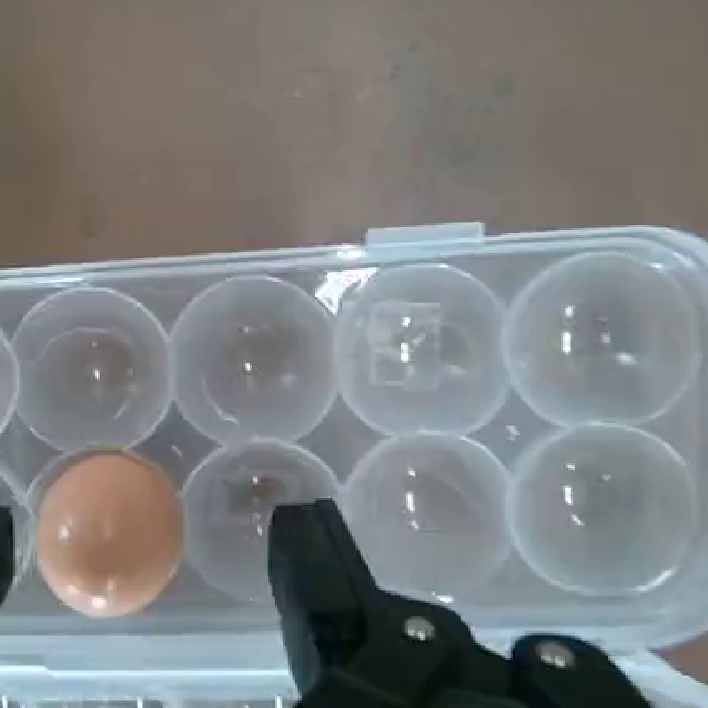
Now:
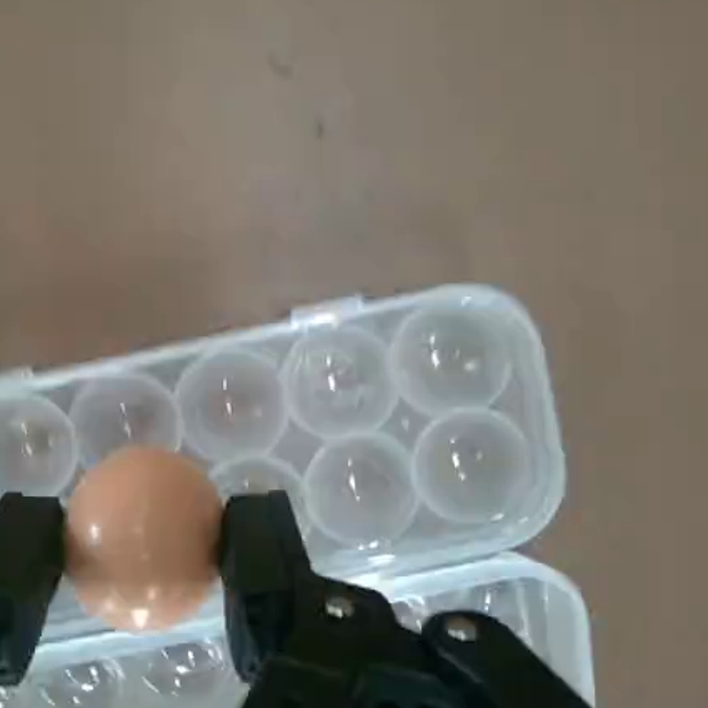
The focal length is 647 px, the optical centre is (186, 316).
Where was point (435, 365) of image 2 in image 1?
[566, 351]
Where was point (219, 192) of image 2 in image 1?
[281, 50]
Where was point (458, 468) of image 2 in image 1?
[575, 510]
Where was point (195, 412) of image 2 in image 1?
[198, 365]
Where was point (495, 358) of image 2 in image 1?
[670, 354]
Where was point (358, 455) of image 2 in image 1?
[429, 466]
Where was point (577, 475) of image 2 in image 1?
out of view
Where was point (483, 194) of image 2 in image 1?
[684, 105]
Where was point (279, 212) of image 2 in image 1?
[365, 92]
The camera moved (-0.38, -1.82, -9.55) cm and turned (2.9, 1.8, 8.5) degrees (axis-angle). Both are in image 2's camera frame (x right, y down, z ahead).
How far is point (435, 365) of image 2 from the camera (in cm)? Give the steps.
Same point in image 1: (566, 351)
Lens distortion: small
With the camera's turn undone = (566, 351) rotated by (-2.9, -1.8, -8.5) degrees = (543, 329)
Shift in x = 543 - 435 = 108 px
Pixels from centre = 543 - 186 = 357 px
Depth = (focal length × move right - pixels from centre × move ahead) / shift = (647 × (-0.38) - 357 × (-9.55)) / 108 = (-245.86 - (-3409.35)) / 108 = 3163.49 / 108 = 29.3 cm
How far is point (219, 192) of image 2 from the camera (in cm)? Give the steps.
Same point in image 1: (281, 50)
Lens distortion: small
With the camera's turn undone = (281, 50) rotated by (-2.9, -1.8, -8.5) degrees = (222, 79)
Shift in y = 79 - 192 = -113 px
Pixels from centre = 79 - 316 = -237 px
Depth = (focal length × move down - pixels from centre × move ahead) / shift = (647 × (-1.82) - (-237) × (-9.55)) / (-113) = (-1177.54 - 2263.35) / (-113) = -3440.89 / (-113) = 30.5 cm
